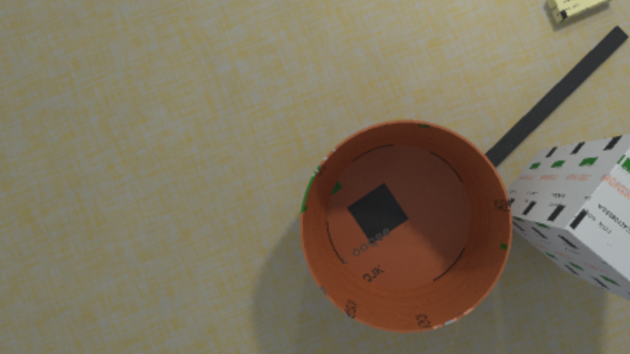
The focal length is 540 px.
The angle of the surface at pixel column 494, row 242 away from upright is 3°.
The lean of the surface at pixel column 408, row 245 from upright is 90°.
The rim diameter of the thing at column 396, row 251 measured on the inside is 16 centimeters.
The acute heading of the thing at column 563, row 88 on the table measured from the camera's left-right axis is 44°.
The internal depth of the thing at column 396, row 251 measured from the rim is 10 centimeters.
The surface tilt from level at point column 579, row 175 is 90°.
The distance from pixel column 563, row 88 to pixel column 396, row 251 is 22 centimeters.
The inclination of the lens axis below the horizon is 84°.
